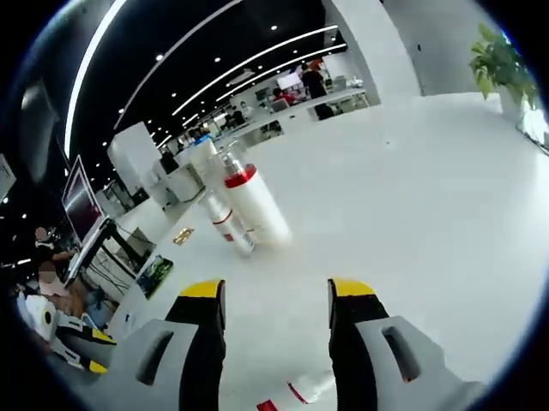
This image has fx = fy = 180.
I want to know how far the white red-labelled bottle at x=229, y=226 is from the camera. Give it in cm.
24.8

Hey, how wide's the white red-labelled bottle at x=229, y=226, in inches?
1.4

